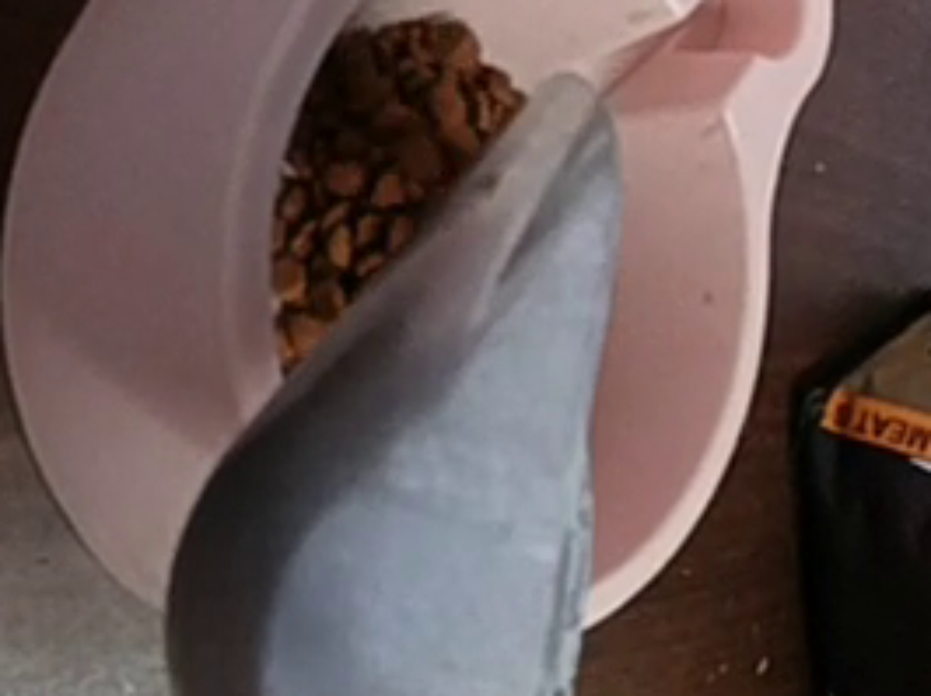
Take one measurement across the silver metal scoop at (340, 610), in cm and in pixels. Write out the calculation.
Real size: about 3.0 cm
Edge pixels: (169, 601), (578, 624)
Apparent size = sqrt((578 - 169)^2 + (624 - 601)^2) = 410 px
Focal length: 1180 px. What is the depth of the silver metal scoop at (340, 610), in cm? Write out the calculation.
Distance from the camera = focal length * real size / apparent size = 1180 * 3.0 / 410 = 8.6 cm
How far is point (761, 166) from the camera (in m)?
0.251
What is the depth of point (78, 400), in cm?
17.8
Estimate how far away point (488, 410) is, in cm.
8.9
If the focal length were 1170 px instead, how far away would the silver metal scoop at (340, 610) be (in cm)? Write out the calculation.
Distance from the camera = focal length * real size / apparent size = 1170 * 3.0 / 410 = 8.6 cm
